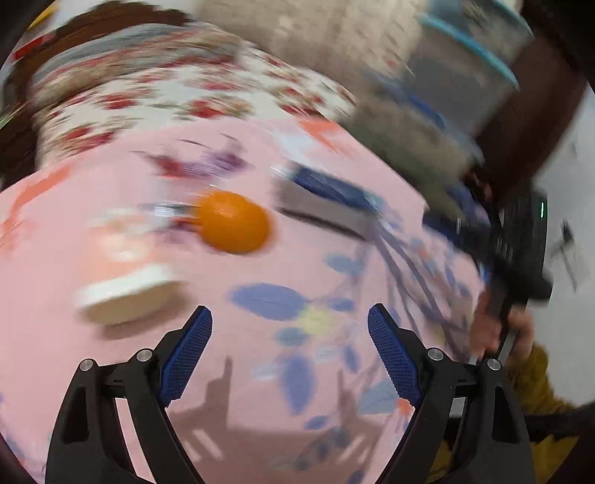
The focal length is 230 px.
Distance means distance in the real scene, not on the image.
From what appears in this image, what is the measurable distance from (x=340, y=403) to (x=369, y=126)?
0.744 m

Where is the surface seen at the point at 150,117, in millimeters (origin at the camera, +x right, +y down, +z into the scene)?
(-396, -371, 464)

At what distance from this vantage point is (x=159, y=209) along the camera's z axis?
0.730 feet

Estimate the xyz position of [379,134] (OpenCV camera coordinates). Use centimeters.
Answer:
(28.2, -37.1, 62.9)

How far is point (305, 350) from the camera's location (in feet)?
0.614

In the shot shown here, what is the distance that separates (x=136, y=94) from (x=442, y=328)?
3.600ft

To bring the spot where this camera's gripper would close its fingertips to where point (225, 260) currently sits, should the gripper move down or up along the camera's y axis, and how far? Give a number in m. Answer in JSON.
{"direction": "up", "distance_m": 0.025}

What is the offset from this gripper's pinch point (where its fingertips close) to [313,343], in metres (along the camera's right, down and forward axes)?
(0.020, 0.049, 0.063)

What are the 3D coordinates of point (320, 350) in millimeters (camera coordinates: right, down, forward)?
(26, 90, 191)

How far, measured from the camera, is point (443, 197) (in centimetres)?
55.0

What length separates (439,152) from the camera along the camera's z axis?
535 mm

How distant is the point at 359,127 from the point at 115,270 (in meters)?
0.763

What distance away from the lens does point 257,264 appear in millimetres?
223

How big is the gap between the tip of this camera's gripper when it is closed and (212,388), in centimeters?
9.4

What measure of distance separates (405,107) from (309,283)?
623mm

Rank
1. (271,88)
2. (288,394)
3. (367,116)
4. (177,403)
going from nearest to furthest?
(177,403)
(288,394)
(367,116)
(271,88)

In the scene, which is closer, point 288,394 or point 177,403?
point 177,403

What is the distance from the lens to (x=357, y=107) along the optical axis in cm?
61.9

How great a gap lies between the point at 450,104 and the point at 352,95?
2.619ft

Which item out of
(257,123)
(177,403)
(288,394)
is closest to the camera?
(177,403)

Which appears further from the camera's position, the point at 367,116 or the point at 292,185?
the point at 367,116

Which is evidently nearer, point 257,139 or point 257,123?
point 257,139

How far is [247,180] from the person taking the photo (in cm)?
29.8

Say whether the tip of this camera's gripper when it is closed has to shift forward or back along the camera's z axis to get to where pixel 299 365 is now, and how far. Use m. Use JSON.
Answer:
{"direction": "forward", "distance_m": 0.046}

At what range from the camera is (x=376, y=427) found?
0.516 ft

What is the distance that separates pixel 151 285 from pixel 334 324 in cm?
16.4

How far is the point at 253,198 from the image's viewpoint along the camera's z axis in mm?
278
